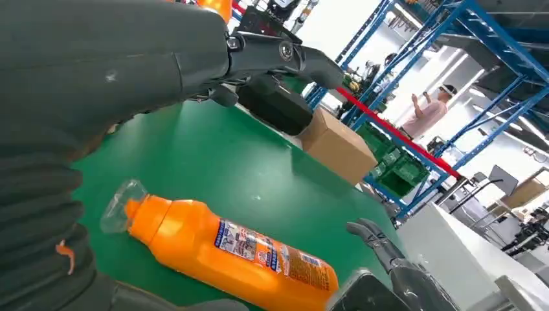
From the camera, how far is point (234, 293) (inches)?
Around 12.2 inches.
For this image, is the camera closer to point (115, 135) or not, when compared with point (162, 234)? Return a boolean.
False
Give me the range from the camera to point (267, 239). I need it in inches.
14.0 inches or so.
Point (234, 293) from point (267, 239), distance (inches)?
They're about 2.9 inches apart.
